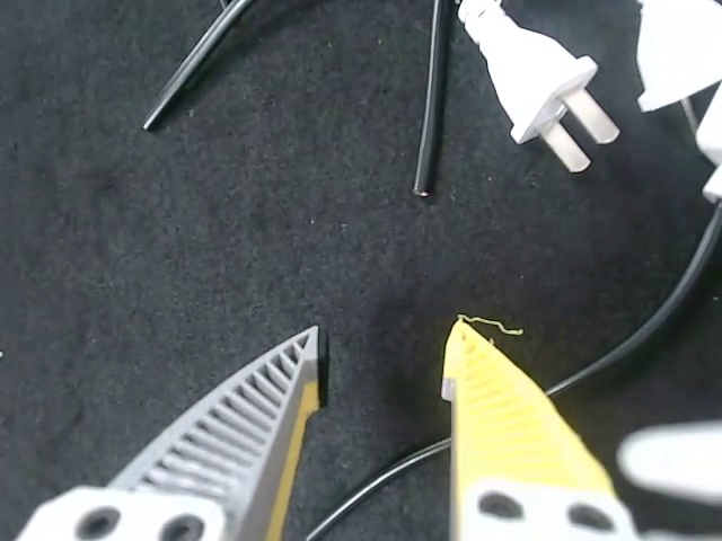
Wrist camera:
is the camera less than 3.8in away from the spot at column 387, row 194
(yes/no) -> No.
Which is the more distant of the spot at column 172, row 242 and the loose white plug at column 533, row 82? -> The spot at column 172, row 242.
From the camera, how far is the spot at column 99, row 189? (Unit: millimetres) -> 165mm.
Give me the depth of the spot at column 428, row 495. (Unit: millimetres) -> 132mm.
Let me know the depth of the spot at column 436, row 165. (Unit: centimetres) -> 14.1cm.
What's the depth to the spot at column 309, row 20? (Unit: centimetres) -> 15.5cm.
